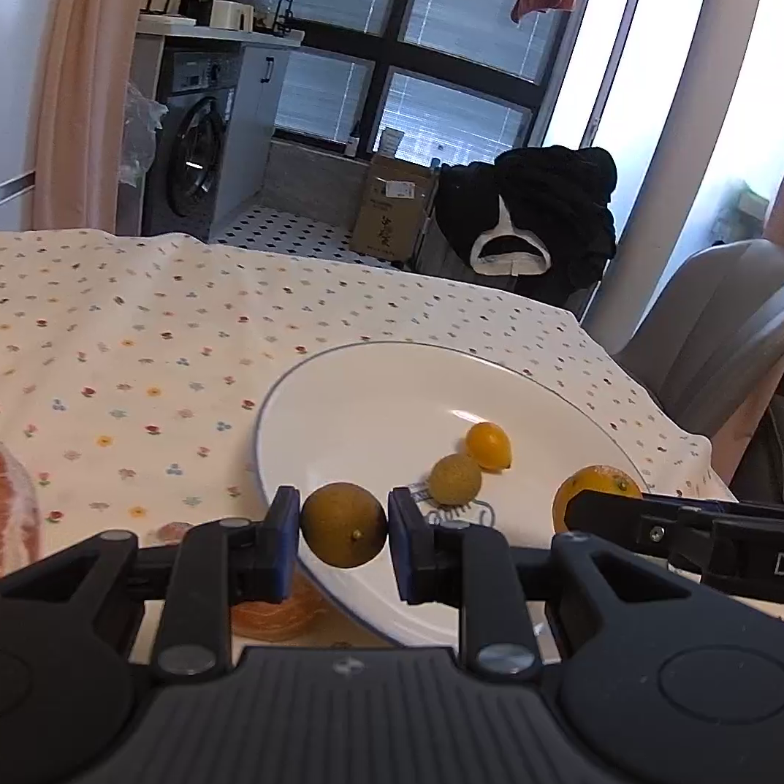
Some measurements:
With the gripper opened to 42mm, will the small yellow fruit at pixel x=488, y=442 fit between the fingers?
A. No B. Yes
B
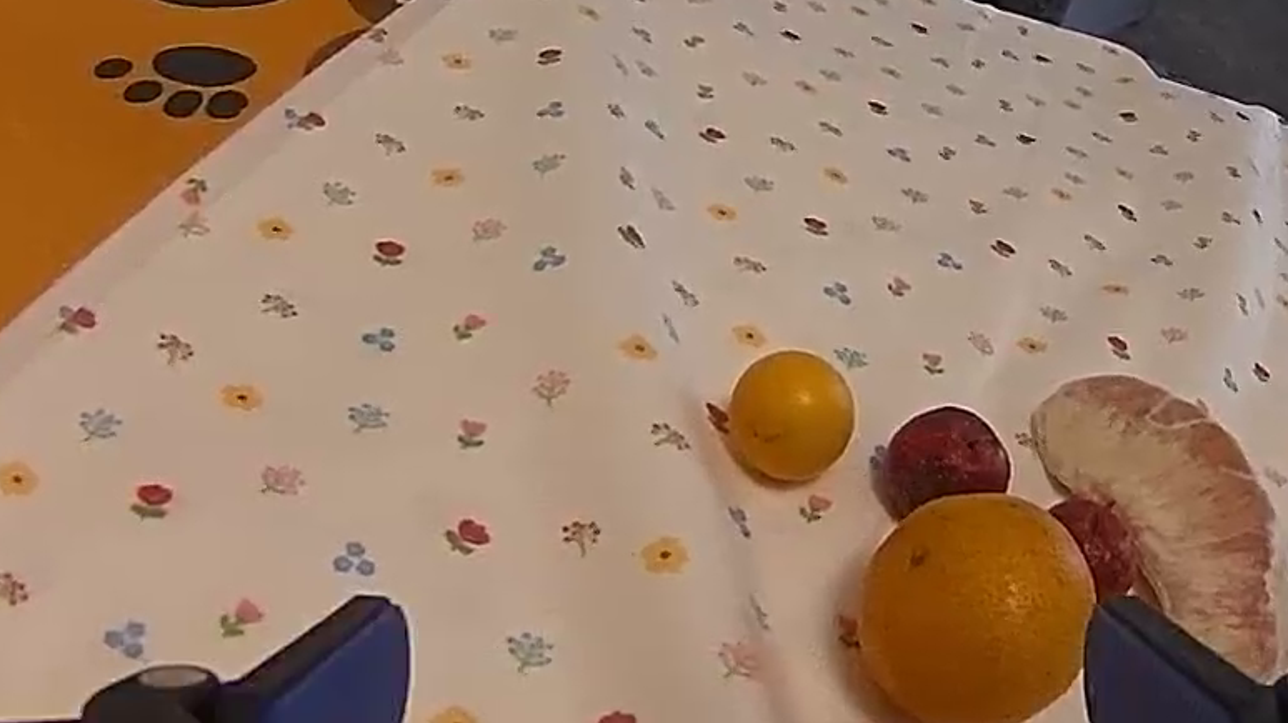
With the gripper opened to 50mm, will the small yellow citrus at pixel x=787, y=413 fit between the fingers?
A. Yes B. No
A
